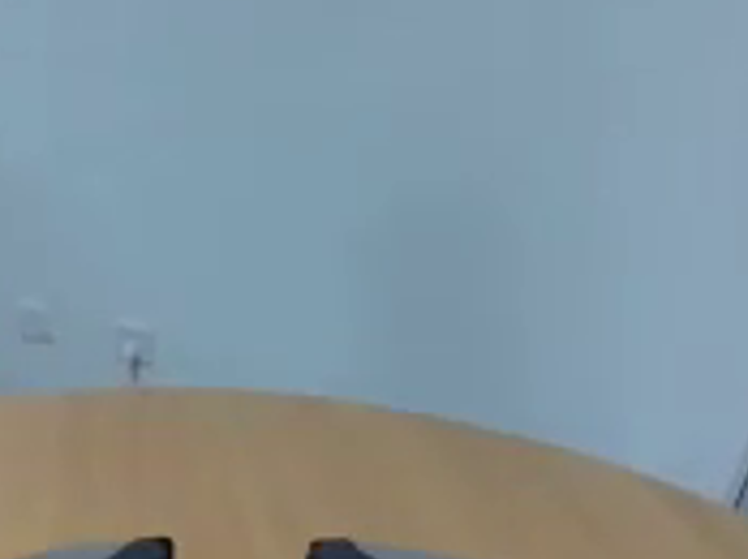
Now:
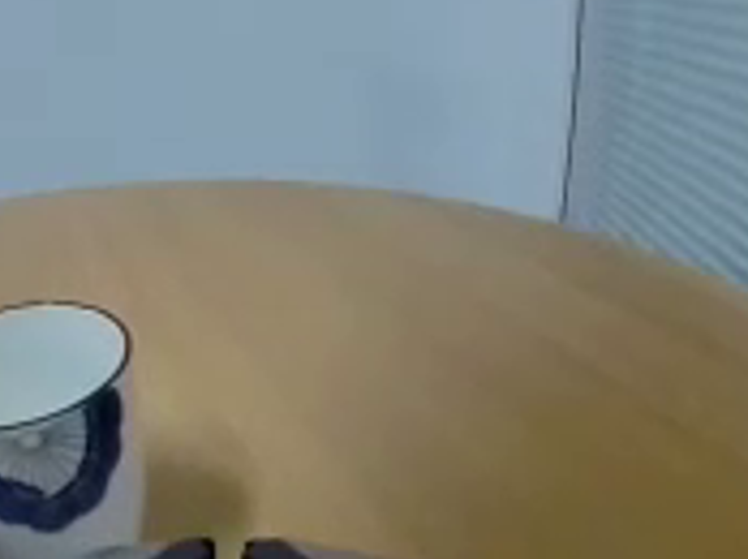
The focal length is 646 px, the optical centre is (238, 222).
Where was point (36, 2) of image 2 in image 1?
[190, 81]
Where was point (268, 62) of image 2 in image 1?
[445, 193]
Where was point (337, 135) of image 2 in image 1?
[508, 287]
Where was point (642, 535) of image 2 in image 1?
out of view
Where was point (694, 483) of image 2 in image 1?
out of view
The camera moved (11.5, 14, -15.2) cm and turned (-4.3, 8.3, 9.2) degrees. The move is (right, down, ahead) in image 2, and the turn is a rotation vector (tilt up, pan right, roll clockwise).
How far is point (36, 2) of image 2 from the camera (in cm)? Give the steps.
In image 1: (190, 81)
Lens distortion: too large to triangulate
Depth by eye: about 124.1 cm
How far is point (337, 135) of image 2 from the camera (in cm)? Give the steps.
In image 1: (508, 287)
Lens distortion: too large to triangulate
Depth by eye: about 127.5 cm
